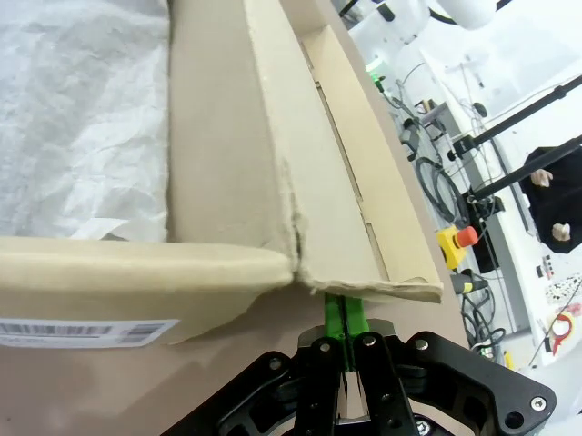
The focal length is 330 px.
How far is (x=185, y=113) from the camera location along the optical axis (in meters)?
0.134

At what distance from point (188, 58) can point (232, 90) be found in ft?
0.200

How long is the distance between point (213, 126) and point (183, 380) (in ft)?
0.410

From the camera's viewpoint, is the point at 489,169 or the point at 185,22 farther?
the point at 489,169

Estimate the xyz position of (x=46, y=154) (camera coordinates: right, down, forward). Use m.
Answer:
(-0.082, -0.023, 0.087)

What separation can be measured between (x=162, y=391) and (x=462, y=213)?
0.894 meters

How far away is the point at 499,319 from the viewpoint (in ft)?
2.569

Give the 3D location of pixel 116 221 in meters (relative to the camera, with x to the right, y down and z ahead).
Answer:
(-0.057, -0.001, 0.097)

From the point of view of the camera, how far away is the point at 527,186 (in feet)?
4.084

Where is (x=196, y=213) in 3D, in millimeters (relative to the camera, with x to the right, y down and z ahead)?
(-33, -4, 113)

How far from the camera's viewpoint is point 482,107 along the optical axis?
93.5 cm

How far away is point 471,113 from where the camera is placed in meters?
0.979

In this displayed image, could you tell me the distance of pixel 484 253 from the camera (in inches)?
32.80

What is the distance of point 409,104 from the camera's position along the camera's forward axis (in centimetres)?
94.9

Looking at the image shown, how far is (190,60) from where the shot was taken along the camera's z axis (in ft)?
0.453

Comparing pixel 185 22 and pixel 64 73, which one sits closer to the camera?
pixel 64 73

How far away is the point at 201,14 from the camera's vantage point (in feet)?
0.452

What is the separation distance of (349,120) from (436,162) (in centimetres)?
67.5

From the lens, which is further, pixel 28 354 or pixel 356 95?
pixel 356 95

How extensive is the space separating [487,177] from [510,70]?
403 mm

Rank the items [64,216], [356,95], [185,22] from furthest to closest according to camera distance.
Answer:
1. [356,95]
2. [185,22]
3. [64,216]

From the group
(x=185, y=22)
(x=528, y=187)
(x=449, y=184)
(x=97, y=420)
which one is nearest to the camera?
(x=97, y=420)

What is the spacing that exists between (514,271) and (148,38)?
0.999 meters
